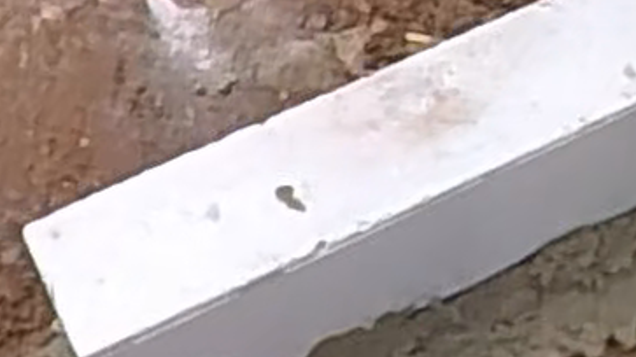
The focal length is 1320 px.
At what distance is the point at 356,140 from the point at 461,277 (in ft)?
0.55

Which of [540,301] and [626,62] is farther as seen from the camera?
[540,301]

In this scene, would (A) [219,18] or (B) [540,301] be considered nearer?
(B) [540,301]

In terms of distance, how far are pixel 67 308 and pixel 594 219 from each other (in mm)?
407

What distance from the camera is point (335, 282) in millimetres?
861

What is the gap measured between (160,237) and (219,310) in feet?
0.20

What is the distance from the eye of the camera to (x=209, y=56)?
3.779 feet

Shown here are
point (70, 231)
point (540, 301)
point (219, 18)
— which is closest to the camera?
point (70, 231)

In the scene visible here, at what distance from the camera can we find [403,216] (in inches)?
33.00

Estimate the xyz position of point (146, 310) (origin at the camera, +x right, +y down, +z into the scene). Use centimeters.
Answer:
(-10.3, 8.0, 79.1)

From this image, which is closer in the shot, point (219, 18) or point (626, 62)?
point (626, 62)

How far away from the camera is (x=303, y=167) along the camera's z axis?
842 mm

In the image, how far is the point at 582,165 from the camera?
902 millimetres

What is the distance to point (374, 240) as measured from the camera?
84.2 centimetres

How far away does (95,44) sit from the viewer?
3.742 feet

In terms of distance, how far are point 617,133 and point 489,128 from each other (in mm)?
95

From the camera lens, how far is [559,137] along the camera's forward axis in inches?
33.89

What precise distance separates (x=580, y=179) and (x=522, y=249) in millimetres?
79

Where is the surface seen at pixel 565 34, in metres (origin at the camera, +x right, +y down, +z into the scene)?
(0.166, -0.097, 0.897)

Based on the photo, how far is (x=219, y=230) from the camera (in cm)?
82.5

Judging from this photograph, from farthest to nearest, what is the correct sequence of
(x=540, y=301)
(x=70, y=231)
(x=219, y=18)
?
(x=219, y=18) → (x=540, y=301) → (x=70, y=231)

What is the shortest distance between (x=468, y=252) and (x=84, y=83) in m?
0.38

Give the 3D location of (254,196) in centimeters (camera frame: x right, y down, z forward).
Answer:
(-4.0, 1.2, 83.2)
